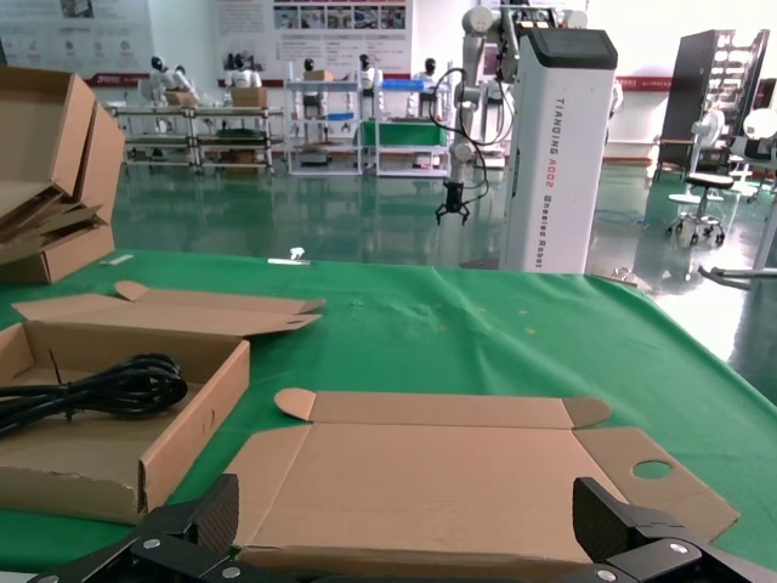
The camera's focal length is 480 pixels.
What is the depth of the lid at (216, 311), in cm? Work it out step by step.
Real span ~ 33.7 cm
Endpoints: (49, 299), (314, 319)
Apparent span = sqrt((314 - 49)**2 + (319 - 299)**2) = 266 px
Distance from the camera = focal length * real span / apparent span = 480 * 33.7 / 266 = 60.8 cm
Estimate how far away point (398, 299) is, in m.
0.707
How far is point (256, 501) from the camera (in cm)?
31.5
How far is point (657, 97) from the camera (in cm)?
534.7
